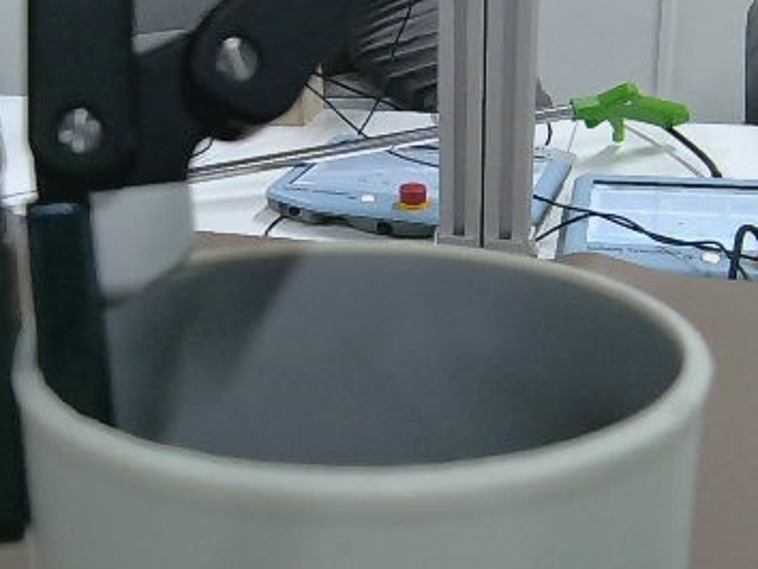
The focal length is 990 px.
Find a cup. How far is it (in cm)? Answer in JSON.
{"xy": [392, 475], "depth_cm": 8.7}
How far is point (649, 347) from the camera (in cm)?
13.4
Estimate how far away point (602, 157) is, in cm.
119.3
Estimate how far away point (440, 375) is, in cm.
16.0
